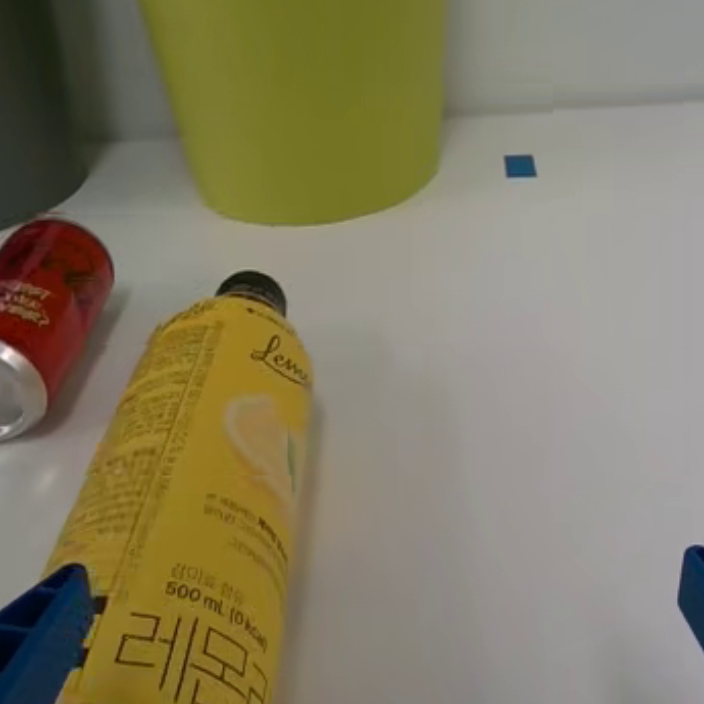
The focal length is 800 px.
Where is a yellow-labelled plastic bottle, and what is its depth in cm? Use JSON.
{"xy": [184, 529], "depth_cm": 19.5}
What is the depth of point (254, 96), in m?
0.426
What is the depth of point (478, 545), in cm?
26.6
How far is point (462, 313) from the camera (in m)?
0.383
